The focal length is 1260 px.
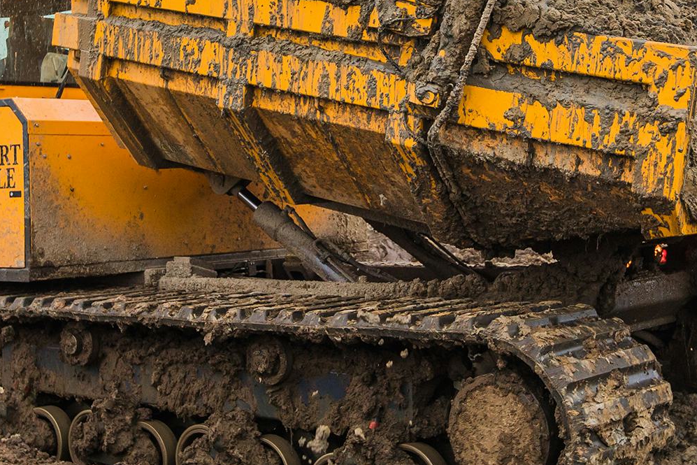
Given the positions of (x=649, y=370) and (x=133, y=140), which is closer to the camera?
(x=649, y=370)

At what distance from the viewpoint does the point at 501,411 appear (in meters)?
4.67

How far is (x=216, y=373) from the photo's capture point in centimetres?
566

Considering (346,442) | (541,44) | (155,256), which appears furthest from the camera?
(155,256)

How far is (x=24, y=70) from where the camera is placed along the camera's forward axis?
679 cm

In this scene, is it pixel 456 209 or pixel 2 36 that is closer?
pixel 456 209

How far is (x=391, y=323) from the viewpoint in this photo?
186 inches

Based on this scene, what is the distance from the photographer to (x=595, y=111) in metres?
4.10

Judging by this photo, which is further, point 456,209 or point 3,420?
point 3,420

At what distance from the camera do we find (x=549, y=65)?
4251 millimetres

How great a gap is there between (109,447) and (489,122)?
2707 mm

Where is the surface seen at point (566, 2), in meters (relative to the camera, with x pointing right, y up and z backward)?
(0.76, 0.80, -4.33)

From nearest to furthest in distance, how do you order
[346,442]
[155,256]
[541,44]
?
[541,44] < [346,442] < [155,256]

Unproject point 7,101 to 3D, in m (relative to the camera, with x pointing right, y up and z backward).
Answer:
(-1.68, 0.64, -6.16)

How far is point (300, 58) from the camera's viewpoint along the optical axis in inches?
191

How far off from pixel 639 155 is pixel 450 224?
105 centimetres

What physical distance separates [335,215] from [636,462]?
2583 mm

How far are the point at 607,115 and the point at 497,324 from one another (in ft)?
2.93

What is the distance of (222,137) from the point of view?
18.1 feet

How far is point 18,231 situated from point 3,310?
0.38 m

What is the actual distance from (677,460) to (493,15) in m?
1.91

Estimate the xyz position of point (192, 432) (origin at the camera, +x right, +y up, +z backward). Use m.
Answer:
(-0.70, -0.89, -5.75)

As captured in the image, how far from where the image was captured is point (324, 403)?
17.4ft
